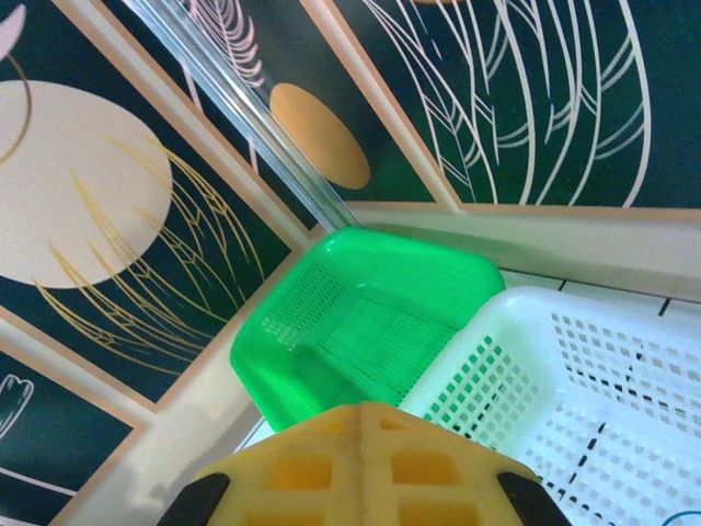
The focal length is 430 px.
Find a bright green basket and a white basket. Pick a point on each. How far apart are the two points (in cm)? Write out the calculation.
Bright green basket: pixel (364, 312), depth ≈ 64.9 cm
White basket: pixel (581, 388), depth ≈ 36.7 cm
Gap across the image ≈ 18.0 cm
Depth gap = 64.9 − 36.7 = 28.2 cm
Straight-line distance = √(gap across the image² + depth gap²) = √(18.0² + 28.2²) = 33.5 cm
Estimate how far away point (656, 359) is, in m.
0.287
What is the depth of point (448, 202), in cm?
50.8
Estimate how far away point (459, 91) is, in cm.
36.2
